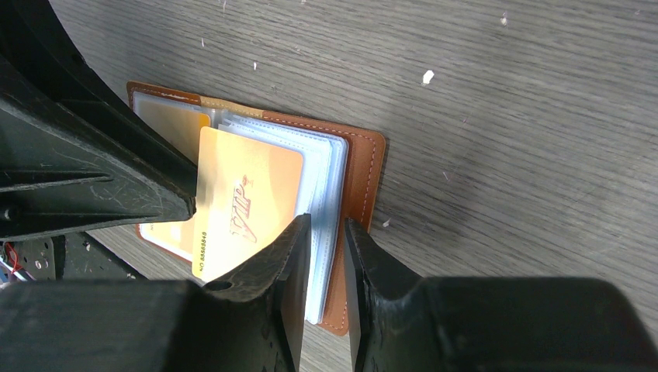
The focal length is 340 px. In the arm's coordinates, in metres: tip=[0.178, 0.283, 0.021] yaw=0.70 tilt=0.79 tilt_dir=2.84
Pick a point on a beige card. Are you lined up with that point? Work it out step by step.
Beige card: pixel (250, 170)
Going straight down, the gripper lands at: (325, 224)
Error right in the picture: about -0.037 m
Error up in the picture: about 0.022 m
Picture right, in the arm's axes = (cos(yaw), sin(yaw)) = (cos(0.70), sin(0.70)) = (0.765, 0.644)
Picture up, in the arm's axes = (-sin(yaw), cos(yaw)) = (-0.644, 0.765)
Move = error right * picture right + error up * picture up = -0.037 * (0.765, 0.644) + 0.022 * (-0.644, 0.765) = (-0.042, -0.007) m
Target = tip + move = (0.178, 0.283) + (-0.042, -0.007) = (0.136, 0.276) m
Distance to move = sqrt((-0.042)^2 + (-0.007)^2) = 0.043 m
Lined up (within 0.02 m)? 0.043 >= 0.02, so no
